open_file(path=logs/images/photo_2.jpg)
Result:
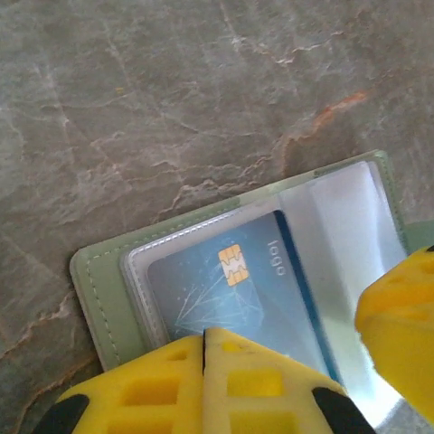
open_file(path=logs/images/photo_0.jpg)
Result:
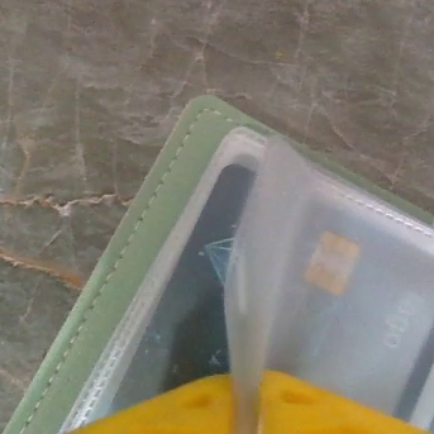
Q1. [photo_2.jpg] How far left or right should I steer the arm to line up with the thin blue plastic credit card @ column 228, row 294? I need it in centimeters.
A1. 0.5 centimetres to the right.

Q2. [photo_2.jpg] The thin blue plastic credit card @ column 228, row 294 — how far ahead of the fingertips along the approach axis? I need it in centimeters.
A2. 1.8 centimetres.

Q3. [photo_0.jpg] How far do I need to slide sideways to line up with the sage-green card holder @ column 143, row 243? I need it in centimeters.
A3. 2.4 centimetres to the left.

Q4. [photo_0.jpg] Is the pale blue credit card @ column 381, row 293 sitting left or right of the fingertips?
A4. Right.

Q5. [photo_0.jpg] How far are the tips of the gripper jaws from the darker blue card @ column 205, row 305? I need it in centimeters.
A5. 2.3 centimetres.

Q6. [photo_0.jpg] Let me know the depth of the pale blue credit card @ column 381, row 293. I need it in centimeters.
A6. 10.4 centimetres.

